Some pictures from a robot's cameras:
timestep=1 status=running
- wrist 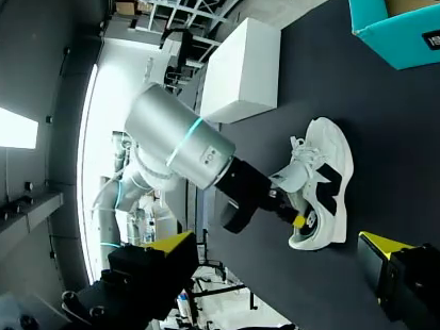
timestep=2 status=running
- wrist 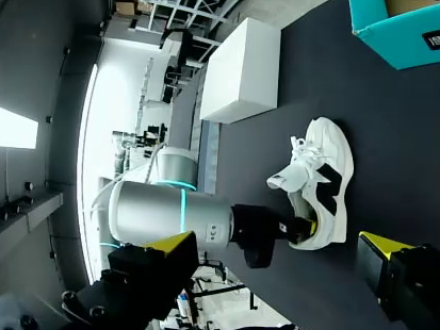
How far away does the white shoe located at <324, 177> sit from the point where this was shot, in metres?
0.42 m
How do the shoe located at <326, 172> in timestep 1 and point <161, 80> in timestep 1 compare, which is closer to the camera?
The shoe located at <326, 172> in timestep 1
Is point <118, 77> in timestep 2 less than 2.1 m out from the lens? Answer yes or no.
No
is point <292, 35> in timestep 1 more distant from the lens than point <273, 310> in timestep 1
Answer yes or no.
No
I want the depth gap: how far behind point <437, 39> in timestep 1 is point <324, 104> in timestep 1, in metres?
0.32 m
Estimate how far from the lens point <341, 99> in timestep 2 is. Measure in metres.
0.44 m
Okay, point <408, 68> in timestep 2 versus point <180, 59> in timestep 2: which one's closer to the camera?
Point <408, 68> in timestep 2
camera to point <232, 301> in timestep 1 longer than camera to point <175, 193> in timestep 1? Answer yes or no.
Yes
